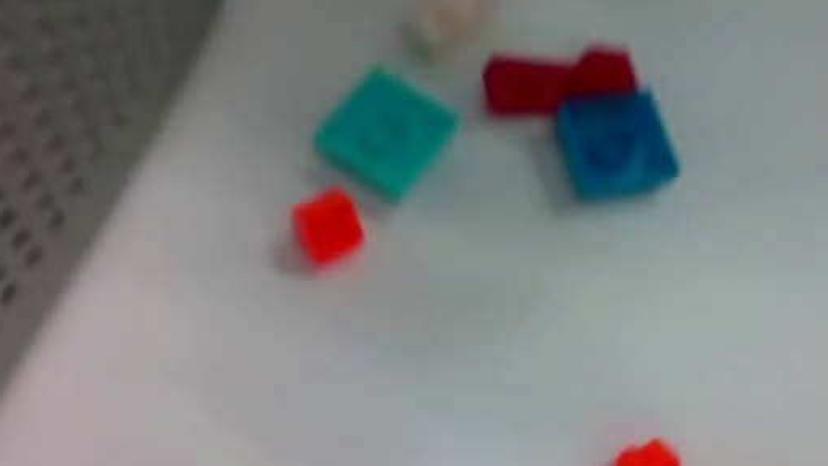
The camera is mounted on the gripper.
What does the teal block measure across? roughly 3.3 cm
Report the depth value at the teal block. roughly 29.6 cm
